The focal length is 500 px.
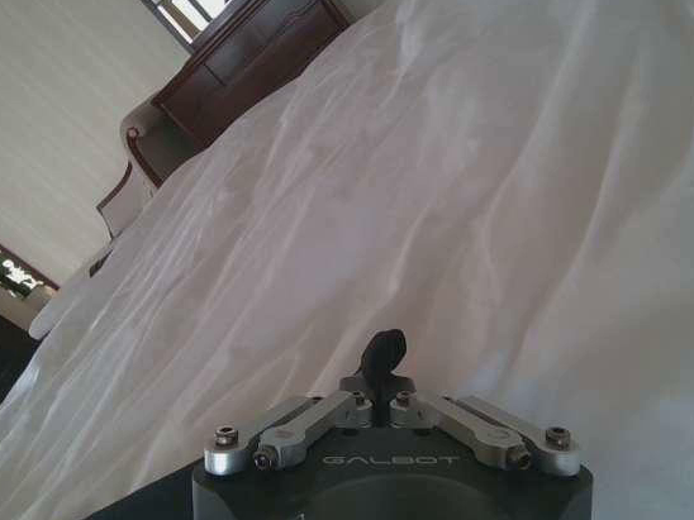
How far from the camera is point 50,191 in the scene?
3.761 meters

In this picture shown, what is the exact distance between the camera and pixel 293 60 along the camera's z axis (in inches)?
109.50

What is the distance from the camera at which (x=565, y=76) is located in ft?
1.150

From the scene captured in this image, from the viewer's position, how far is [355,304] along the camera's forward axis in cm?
34.0

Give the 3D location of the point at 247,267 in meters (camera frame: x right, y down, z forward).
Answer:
(-0.100, 0.008, 0.503)

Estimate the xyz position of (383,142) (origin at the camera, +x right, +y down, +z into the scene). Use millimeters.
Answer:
(36, -116, 494)

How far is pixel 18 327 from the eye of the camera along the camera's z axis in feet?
15.144

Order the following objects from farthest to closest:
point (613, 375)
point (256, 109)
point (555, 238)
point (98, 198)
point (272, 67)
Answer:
point (98, 198) → point (272, 67) → point (256, 109) → point (555, 238) → point (613, 375)

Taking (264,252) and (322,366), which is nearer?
(322,366)

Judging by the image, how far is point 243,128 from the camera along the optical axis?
120.6 cm

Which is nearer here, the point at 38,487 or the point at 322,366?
the point at 322,366

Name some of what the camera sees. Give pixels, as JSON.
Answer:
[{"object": "black fabric", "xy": [389, 342]}]

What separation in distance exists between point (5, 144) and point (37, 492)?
12.876 ft

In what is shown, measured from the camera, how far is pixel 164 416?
1.296 ft

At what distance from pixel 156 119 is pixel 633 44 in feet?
9.747

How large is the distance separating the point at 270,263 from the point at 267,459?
0.351 metres

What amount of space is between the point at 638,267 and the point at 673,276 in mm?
16

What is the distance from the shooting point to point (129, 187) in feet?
11.852
